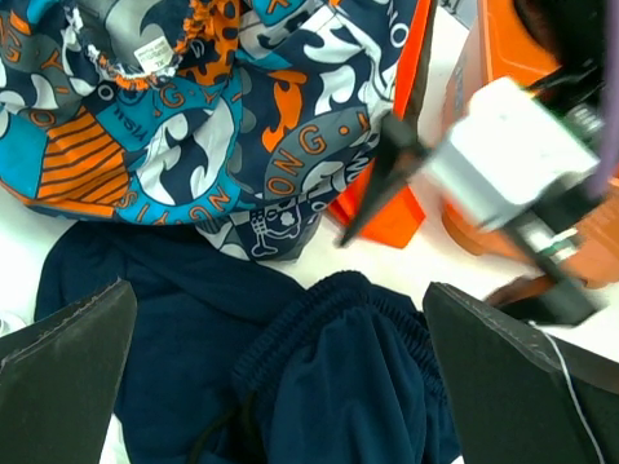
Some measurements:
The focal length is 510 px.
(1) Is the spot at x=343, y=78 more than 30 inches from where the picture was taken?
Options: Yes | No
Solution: No
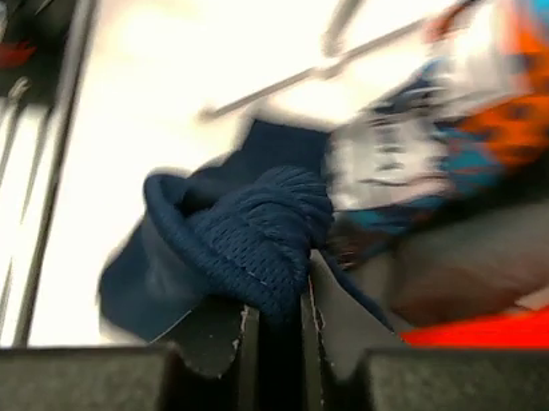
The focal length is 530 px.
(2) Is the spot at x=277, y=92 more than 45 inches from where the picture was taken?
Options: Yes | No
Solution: No
